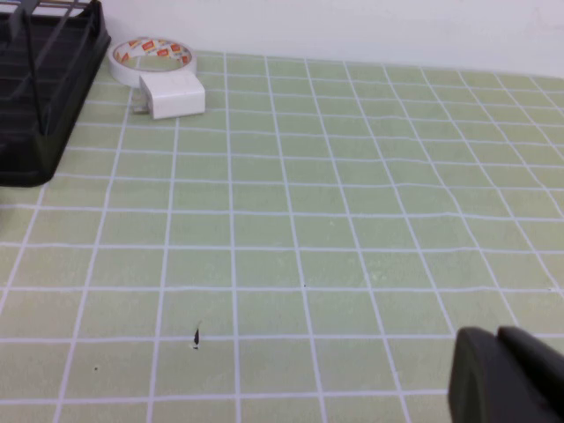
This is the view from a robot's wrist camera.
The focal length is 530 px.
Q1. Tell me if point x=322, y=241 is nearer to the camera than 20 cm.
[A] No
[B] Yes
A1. A

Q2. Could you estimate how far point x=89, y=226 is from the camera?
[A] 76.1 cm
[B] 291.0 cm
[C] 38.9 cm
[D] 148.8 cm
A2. C

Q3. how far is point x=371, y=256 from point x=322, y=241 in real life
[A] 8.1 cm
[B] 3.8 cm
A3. B

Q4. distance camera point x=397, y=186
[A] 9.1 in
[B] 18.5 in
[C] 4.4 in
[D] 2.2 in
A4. B

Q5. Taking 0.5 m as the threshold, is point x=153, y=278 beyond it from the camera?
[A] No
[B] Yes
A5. A

